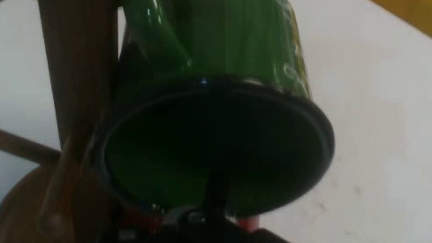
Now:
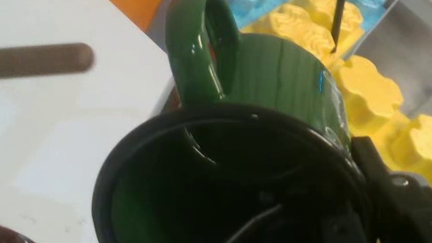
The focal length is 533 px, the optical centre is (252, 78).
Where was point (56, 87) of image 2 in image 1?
hidden
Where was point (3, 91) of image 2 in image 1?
hidden
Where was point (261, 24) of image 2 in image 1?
out of view
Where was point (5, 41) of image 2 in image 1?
out of view
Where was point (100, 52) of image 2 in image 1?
out of view
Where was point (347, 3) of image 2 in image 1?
out of view
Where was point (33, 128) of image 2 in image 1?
hidden
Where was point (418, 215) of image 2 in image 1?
on the gripper
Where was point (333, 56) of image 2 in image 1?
out of view
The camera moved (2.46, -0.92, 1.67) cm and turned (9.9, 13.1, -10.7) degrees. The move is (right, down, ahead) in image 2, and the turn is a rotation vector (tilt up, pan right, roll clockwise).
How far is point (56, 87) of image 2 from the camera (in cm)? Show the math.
Same point in image 1: hidden, so can't triangulate
Depth by eye ≈ 53.3 cm
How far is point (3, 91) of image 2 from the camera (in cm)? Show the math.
Same point in image 1: hidden, so can't triangulate
Depth by eye ≈ 50.1 cm
